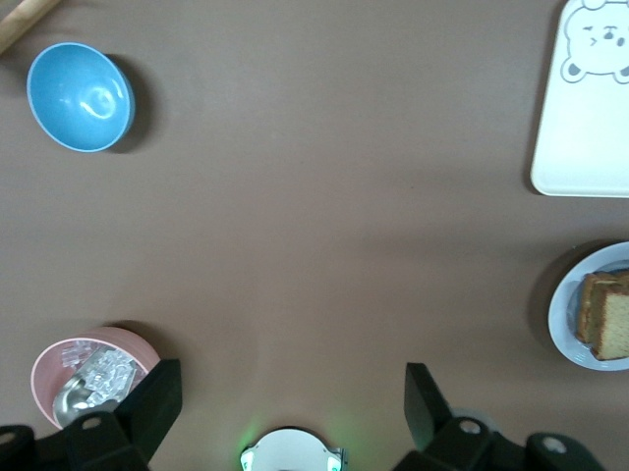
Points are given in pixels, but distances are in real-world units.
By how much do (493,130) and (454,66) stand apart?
0.344 feet

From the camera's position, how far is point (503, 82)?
517mm

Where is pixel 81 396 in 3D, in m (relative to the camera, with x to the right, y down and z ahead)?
(-0.379, 0.252, 0.605)

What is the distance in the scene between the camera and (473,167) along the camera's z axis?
0.55 metres

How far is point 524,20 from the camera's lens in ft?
1.62

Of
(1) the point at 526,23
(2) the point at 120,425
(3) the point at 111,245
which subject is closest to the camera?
(2) the point at 120,425

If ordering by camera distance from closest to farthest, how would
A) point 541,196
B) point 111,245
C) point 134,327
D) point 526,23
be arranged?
point 526,23 → point 541,196 → point 111,245 → point 134,327

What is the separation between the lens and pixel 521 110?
527 mm

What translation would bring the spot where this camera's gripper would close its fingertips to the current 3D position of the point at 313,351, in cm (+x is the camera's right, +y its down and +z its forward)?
(0.3, 12.8, 48.2)

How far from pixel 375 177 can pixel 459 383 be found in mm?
388

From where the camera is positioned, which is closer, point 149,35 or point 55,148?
point 149,35

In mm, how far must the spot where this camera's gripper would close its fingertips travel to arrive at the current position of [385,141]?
444

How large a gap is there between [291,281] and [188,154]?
24.8cm

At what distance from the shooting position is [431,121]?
53.4cm

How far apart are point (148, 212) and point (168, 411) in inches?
19.70

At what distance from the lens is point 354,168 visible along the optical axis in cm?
55.6

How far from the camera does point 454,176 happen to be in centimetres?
55.5

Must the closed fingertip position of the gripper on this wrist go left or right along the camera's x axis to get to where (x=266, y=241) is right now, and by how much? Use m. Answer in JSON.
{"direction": "left", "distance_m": 0.068}

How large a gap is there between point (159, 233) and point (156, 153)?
0.401 feet

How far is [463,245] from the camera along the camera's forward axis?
1.920 ft

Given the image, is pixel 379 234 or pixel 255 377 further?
pixel 255 377

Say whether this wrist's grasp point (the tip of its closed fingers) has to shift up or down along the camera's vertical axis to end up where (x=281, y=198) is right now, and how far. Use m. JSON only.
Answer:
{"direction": "up", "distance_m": 0.124}

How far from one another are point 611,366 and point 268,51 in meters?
0.71

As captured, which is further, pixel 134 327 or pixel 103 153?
pixel 134 327

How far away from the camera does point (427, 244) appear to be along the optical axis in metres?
0.59

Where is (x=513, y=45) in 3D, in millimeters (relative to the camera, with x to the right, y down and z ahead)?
(261, -260, 504)

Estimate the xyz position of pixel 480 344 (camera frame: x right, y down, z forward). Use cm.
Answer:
(27.1, 17.6, 63.3)
